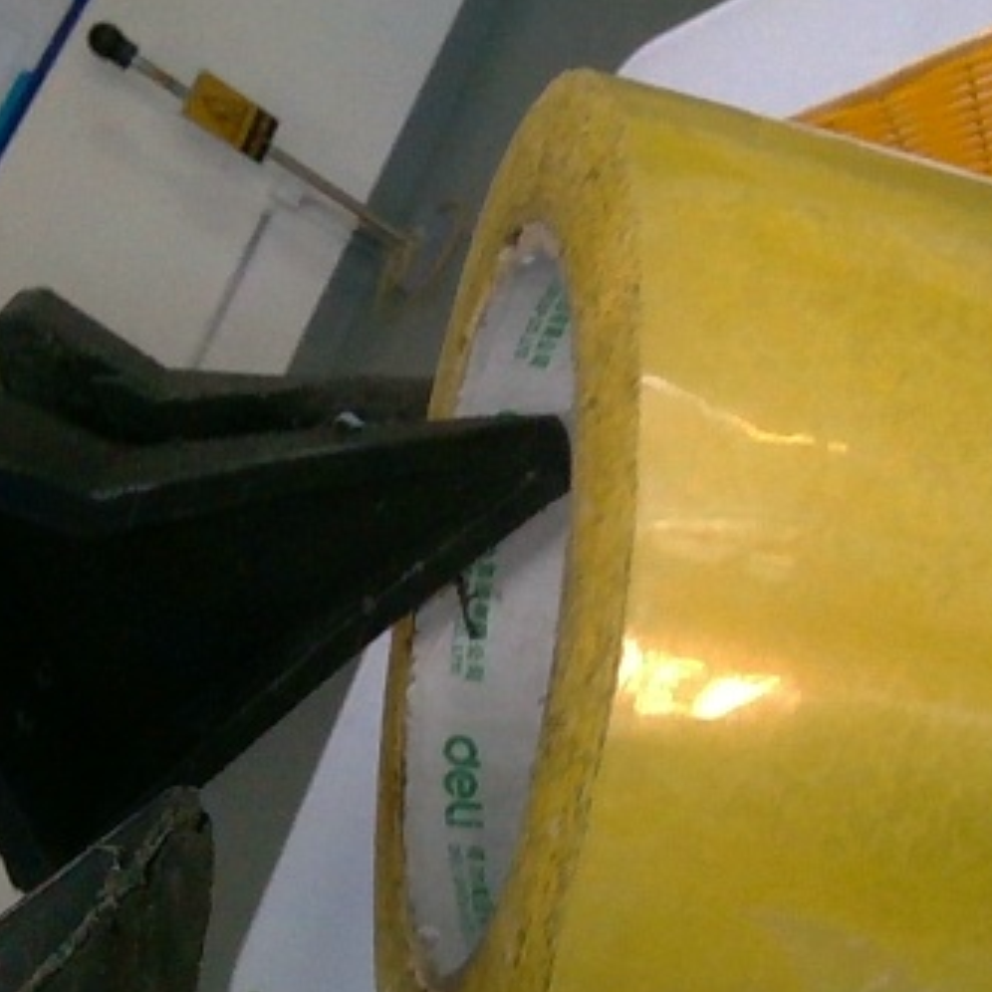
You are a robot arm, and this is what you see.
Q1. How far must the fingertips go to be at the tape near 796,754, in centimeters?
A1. 2.4 centimeters.

